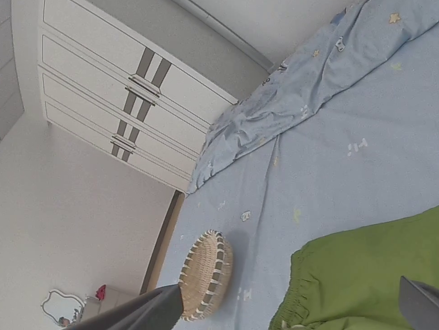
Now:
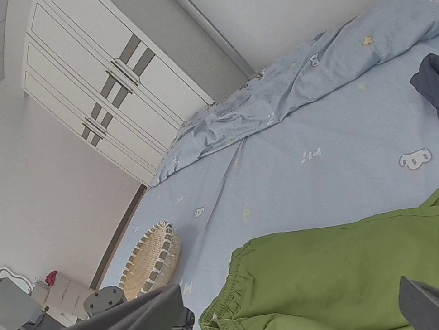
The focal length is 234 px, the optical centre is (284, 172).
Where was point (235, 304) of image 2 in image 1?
[302, 309]
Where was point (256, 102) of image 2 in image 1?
[285, 96]
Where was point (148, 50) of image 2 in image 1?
[164, 61]
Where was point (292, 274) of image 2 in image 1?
[361, 275]
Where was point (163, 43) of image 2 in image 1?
[177, 50]
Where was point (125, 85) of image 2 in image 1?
[146, 98]
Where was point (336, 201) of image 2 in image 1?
[394, 194]
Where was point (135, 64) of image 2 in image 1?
[153, 76]
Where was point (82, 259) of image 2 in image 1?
[129, 270]
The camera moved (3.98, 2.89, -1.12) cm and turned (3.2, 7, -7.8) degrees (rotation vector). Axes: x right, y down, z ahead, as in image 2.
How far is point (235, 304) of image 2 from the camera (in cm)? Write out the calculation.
In image 1: (302, 309)
Lens distortion: too large to triangulate
Depth by eye ≈ 37.0 cm
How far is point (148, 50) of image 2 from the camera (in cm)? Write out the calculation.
In image 1: (164, 61)
Lens distortion: too large to triangulate
Depth by eye ≈ 116.3 cm
